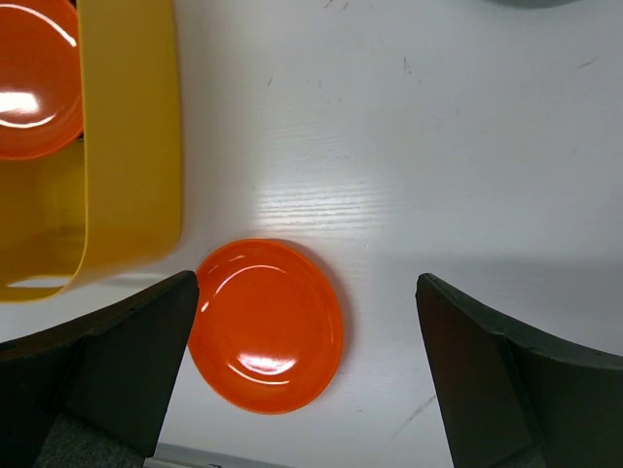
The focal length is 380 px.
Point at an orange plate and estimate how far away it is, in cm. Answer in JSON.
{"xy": [265, 343], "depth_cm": 33.4}
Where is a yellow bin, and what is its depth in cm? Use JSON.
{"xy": [91, 212], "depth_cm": 25.6}
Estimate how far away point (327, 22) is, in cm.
31.3
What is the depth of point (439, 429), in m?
0.294
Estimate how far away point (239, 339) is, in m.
0.342
